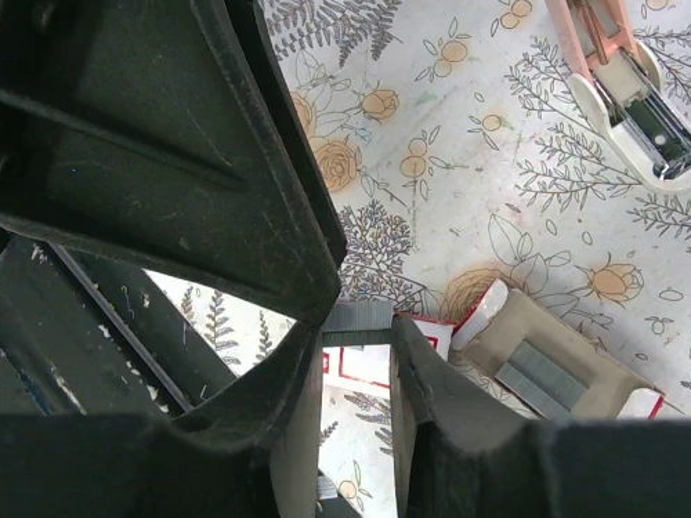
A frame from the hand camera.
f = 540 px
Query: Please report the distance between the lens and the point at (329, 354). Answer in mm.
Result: 246 millimeters
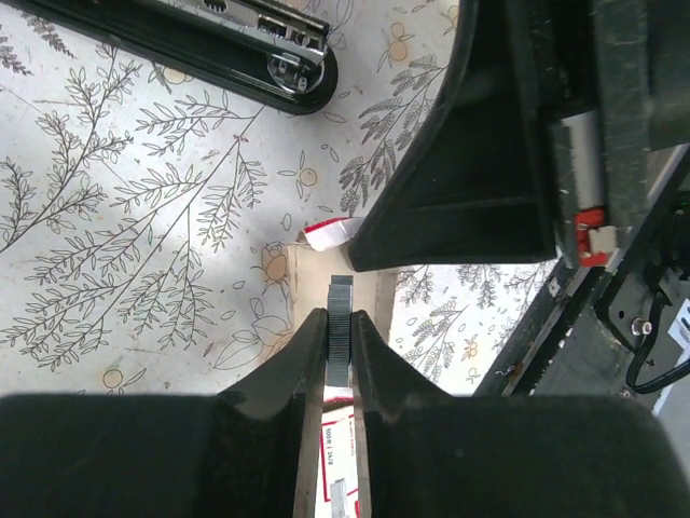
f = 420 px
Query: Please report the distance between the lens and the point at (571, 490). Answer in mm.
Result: 30 millimeters
